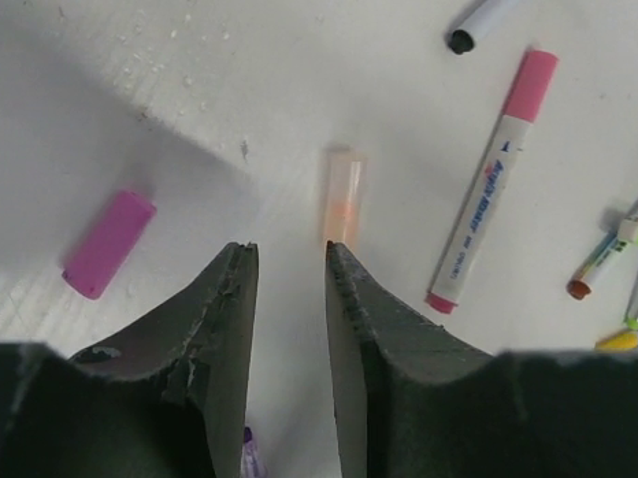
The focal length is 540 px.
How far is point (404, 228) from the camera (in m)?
0.22
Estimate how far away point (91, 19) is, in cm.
13.5
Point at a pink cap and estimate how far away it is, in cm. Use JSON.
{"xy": [540, 63], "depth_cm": 22.8}
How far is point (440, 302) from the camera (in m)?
0.24
